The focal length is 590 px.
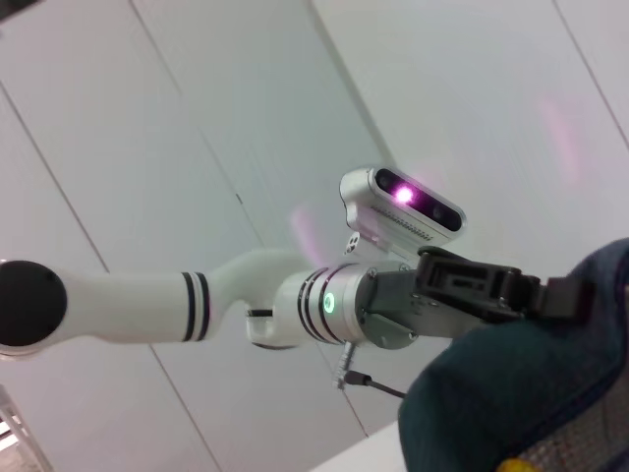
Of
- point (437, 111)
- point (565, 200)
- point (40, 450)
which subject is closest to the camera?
point (565, 200)

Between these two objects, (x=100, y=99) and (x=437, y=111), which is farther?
(x=100, y=99)

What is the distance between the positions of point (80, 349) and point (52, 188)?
1.205ft

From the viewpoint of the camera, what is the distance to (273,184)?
1379 mm

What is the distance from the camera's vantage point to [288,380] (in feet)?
4.516

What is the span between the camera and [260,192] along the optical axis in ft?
4.521

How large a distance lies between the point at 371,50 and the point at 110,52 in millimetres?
625

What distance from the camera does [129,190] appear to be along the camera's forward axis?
4.473 feet

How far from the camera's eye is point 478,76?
2.695ft

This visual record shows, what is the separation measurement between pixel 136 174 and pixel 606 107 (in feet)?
3.375

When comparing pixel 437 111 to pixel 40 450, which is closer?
pixel 437 111

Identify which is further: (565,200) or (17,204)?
(17,204)

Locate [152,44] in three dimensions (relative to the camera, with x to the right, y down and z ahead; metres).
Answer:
(-0.382, -0.439, 1.363)

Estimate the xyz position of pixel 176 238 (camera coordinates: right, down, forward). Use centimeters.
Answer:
(-33.2, 0.1, 137.0)

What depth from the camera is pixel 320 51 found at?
1.377 meters

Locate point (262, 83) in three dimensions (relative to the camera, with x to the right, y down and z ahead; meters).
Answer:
(-0.133, -0.356, 1.373)

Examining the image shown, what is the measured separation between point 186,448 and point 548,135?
40.90 inches

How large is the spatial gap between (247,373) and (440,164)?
656mm

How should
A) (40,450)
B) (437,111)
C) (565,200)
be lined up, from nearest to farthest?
(565,200)
(437,111)
(40,450)

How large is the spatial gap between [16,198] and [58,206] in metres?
0.093

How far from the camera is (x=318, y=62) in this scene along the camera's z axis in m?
1.375

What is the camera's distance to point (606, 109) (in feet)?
2.073

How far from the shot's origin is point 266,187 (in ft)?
4.522
